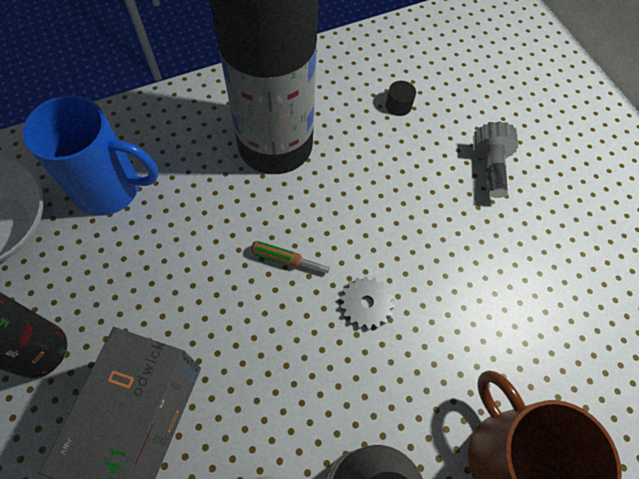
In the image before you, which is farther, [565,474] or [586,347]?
[586,347]

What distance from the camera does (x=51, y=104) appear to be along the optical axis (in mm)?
471

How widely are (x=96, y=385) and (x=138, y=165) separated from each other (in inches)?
10.53

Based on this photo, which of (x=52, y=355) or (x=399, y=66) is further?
(x=399, y=66)

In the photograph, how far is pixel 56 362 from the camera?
462 millimetres

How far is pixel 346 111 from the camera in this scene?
610mm

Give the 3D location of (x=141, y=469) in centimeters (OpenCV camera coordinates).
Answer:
(-13.8, 17.9, 39.0)

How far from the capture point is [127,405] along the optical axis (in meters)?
0.385

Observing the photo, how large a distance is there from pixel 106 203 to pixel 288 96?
0.224 m

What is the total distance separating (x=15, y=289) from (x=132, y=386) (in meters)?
0.205

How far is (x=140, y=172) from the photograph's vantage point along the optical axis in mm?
564

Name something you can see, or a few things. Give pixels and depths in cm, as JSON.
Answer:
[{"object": "gear", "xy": [363, 312], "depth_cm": 49.8}, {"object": "box", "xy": [124, 411], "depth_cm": 38.3}, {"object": "cap", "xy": [400, 98], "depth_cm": 58.8}, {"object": "bolt", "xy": [496, 150], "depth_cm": 55.3}]

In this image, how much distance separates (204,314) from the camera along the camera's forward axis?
0.498 metres

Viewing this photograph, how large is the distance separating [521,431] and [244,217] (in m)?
0.345

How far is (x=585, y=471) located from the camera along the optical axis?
0.407m

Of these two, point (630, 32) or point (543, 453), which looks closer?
point (543, 453)

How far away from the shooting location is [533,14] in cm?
69.0

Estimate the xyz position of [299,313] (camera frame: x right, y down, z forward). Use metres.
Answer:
(-0.020, 0.074, 0.503)
